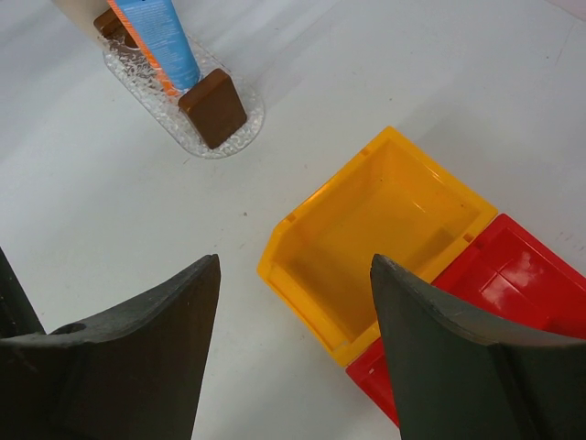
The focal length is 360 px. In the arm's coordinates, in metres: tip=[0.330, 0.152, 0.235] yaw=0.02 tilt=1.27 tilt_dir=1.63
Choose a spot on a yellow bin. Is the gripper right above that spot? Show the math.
Yellow bin: pixel (394, 205)
Spot straight below the gripper: (318, 316)
Offset right in the image ≈ 0.080 m
Offset up in the image ≈ 0.116 m
Image right, in the arm's axes = (cos(yaw), sin(yaw)) = (cos(0.02), sin(0.02)) = (1.000, 0.020)
Image up, in the arm's axes = (-sin(yaw), cos(yaw)) = (-0.020, 1.000)
Move = offset right × image right + offset up × image up = 0.080 × (1.000, 0.020) + 0.116 × (-0.020, 1.000) = (0.078, 0.118) m
New position = tip + move = (0.330, 0.152) + (0.078, 0.118) = (0.408, 0.270) m
Distance to move = √(0.078² + 0.118²) = 0.141 m
Lined up (within 0.02 m)? 0.141 ≥ 0.02, so no
